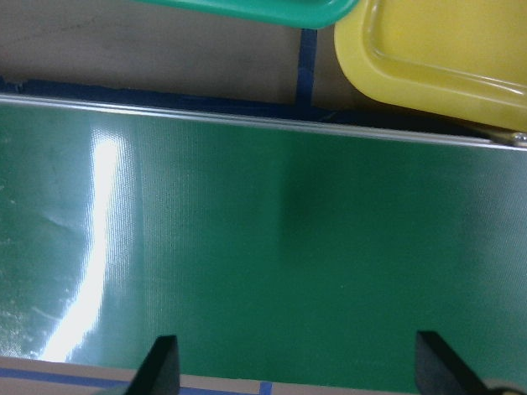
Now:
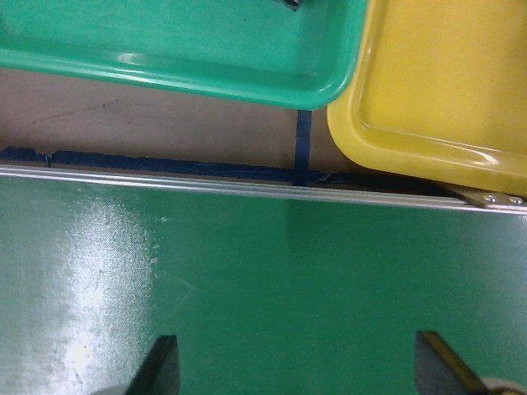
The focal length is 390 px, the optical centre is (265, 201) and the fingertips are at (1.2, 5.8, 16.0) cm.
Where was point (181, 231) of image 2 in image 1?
[169, 171]
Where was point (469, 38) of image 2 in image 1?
out of view
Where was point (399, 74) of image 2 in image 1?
out of view
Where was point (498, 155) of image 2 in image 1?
out of view
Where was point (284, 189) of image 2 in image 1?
[286, 121]
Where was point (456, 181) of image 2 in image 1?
[480, 119]
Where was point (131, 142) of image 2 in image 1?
[111, 71]
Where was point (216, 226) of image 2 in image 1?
[209, 163]
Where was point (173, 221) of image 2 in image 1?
[159, 158]
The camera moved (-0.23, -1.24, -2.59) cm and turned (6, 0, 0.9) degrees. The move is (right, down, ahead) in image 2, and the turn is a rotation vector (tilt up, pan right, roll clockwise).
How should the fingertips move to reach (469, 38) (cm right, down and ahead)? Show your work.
Same point in image 1: out of view, so can't triangulate
Estimated depth ≈ 25.0 cm
Right of the camera = (x - centre x) * depth / focal length = (469 - 265) * 25.0 / 390 = 13.1 cm
Down from the camera = (y - centre y) * depth / focal length = (38 - 201) * 25.0 / 390 = -10.4 cm
From the fingertips = (right, down, depth) - fingertips = (13.1, -10.4, 25.0) - (1.2, 5.8, 16.0) = (11.9, -16.2, 9.0) cm
Would the fingertips close on that exact spot? no
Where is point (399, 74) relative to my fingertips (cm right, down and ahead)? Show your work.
Same point in image 1: out of view, so can't triangulate
Estimated depth ≈ 25.5 cm
Right of the camera = (x - centre x) * depth / focal length = (399 - 265) * 25.5 / 390 = 8.8 cm
Down from the camera = (y - centre y) * depth / focal length = (74 - 201) * 25.5 / 390 = -8.3 cm
From the fingertips = (right, down, depth) - fingertips = (8.8, -8.3, 25.5) - (1.2, 5.8, 16.0) = (7.6, -14.1, 9.5) cm
Would the fingertips close on that exact spot? no
